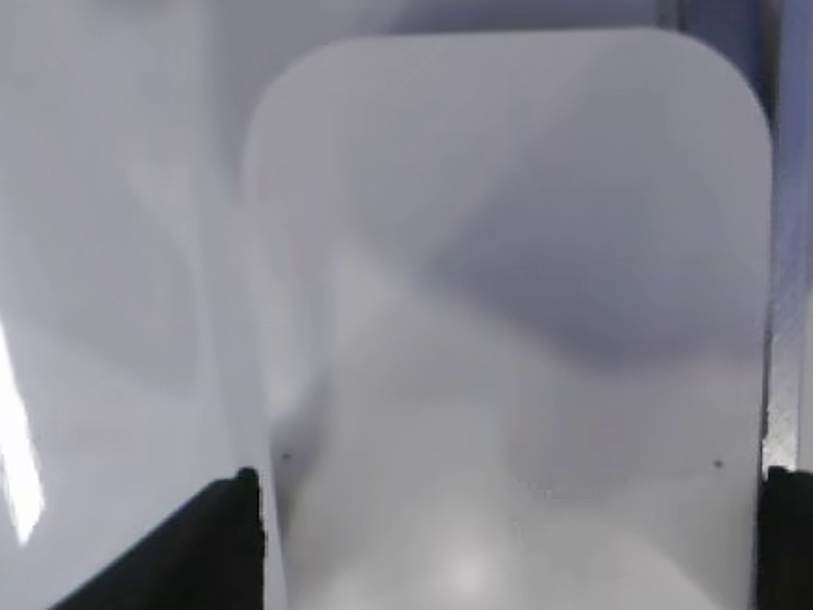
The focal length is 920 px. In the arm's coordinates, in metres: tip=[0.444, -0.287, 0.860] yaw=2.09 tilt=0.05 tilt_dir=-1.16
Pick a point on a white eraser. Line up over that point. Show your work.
White eraser: at (509, 413)
Where the gripper would land: (504, 534)
Error right in the image ≈ 0.000 m
Error up in the image ≈ 0.018 m
Image right, in the arm's axes = (cos(yaw), sin(yaw)) = (cos(2.09), sin(2.09)) = (-0.496, 0.868)
Image up, in the arm's axes = (-sin(yaw), cos(yaw)) = (-0.868, -0.496)
Move = error right * image right + error up * image up = 0.000 * (-0.496, 0.868) + 0.018 * (-0.868, -0.496) = (-0.016, -0.009) m
New position = tip + move = (0.444, -0.287) + (-0.016, -0.009) = (0.428, -0.296) m
Distance to move = sqrt((-0.016)^2 + (-0.009)^2) = 0.018 m
Lined up already (within 0.02 m)? 0.018 < 0.02, so yes
